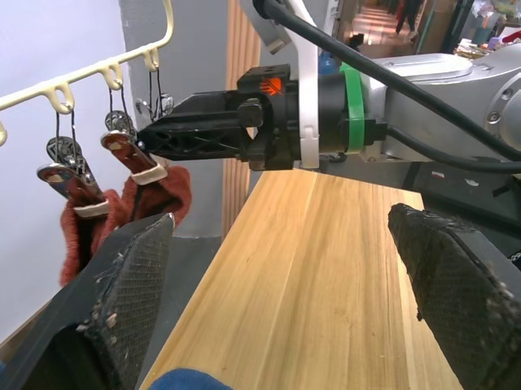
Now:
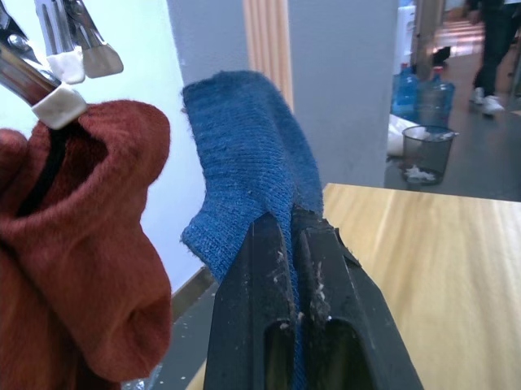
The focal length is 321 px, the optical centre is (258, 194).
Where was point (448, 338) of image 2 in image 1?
[346, 270]
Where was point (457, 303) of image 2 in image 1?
[352, 250]
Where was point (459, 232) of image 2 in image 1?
[357, 206]
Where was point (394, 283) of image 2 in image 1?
[316, 238]
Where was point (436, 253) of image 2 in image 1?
[342, 220]
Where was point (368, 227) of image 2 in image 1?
[299, 200]
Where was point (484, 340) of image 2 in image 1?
[364, 270]
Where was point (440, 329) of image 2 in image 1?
[341, 265]
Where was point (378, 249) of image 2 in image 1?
[306, 216]
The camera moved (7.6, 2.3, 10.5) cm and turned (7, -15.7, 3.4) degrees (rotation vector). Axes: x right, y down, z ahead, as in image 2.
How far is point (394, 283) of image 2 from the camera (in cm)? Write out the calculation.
In image 1: (316, 238)
Lens distortion: small
With the camera's turn undone = (316, 238) rotated by (-7, 15.7, -3.4) degrees = (421, 279)
Disparity in x = 421 - 394 = 27 px
Pixels from centre = 421 - 258 = 163 px
Depth = (focal length * move right - pixels from centre * move ahead) / disparity = (321 * 7.6 - 163 * 10.5) / 27 = (2439.6 - 1711.5) / 27 = 728.1 / 27 = 27.0 cm
